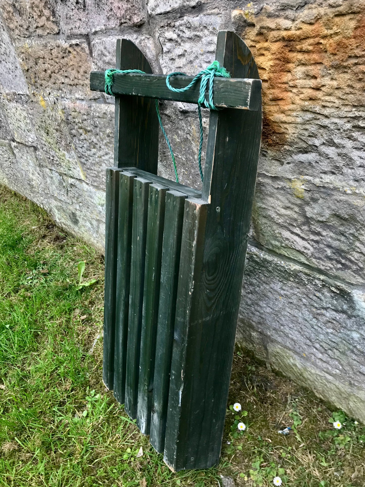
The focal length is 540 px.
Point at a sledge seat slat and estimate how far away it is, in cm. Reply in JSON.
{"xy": [167, 314], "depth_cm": 120.8}
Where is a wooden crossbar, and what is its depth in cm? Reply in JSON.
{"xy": [160, 90], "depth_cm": 112.7}
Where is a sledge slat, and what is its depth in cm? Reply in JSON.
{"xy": [185, 326], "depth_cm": 116.0}
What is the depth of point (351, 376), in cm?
130.1
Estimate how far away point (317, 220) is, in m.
1.23
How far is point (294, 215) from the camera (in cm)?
127.1
